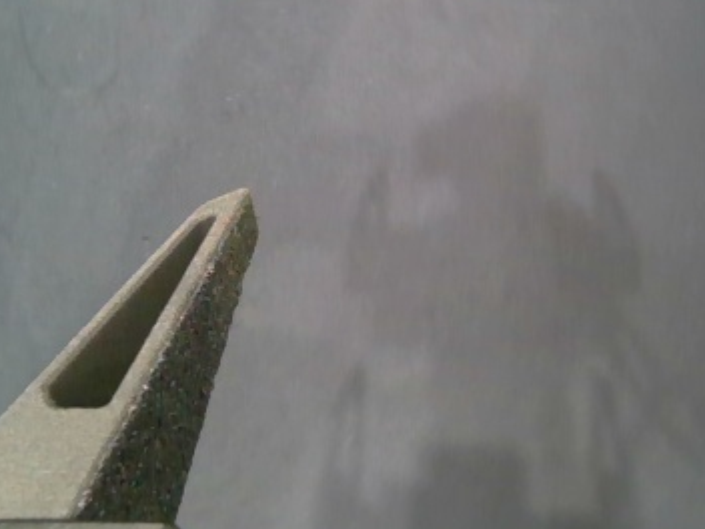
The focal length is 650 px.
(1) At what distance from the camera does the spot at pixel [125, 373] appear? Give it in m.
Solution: 0.096 m
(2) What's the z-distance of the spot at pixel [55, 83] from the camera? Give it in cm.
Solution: 33.9 cm
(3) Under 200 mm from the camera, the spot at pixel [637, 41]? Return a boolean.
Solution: False
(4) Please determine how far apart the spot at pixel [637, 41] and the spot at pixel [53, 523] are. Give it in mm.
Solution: 322 mm
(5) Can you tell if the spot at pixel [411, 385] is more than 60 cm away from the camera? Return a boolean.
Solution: False
